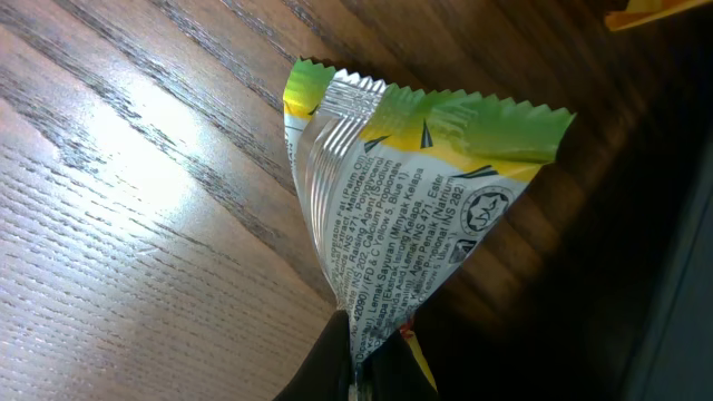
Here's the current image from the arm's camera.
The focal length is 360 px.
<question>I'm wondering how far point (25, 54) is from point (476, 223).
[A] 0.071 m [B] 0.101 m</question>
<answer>B</answer>
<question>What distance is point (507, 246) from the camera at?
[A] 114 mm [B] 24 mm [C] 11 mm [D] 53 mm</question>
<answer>A</answer>
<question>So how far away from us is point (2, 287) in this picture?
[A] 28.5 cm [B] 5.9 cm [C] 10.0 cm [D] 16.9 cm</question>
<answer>C</answer>
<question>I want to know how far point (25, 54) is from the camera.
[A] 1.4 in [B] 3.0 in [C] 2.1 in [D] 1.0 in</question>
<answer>B</answer>
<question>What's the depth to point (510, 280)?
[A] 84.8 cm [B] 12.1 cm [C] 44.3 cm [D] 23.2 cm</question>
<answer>B</answer>
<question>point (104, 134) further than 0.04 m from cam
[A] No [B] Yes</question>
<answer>B</answer>
